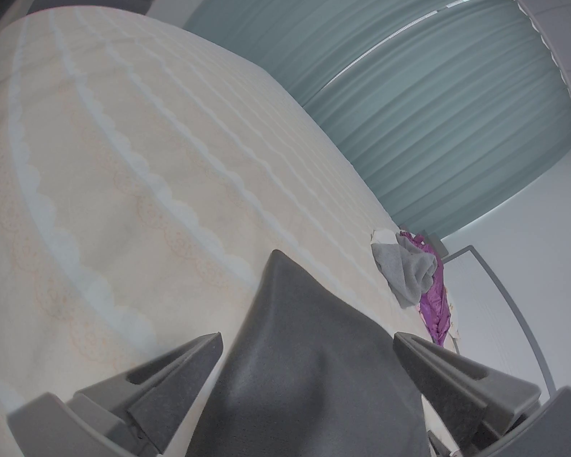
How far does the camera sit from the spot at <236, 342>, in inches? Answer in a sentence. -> The spot at <236, 342> has a depth from the camera of 4.0 inches.
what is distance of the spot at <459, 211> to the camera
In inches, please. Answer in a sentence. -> The camera sees the spot at <459, 211> at a depth of 49.1 inches.
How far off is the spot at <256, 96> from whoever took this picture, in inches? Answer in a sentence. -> The image puts the spot at <256, 96> at a depth of 17.6 inches.
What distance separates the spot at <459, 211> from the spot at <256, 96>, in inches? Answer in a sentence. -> As the crow flies, the spot at <459, 211> to the spot at <256, 96> is 70.9 inches.
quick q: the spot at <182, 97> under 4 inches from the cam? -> No
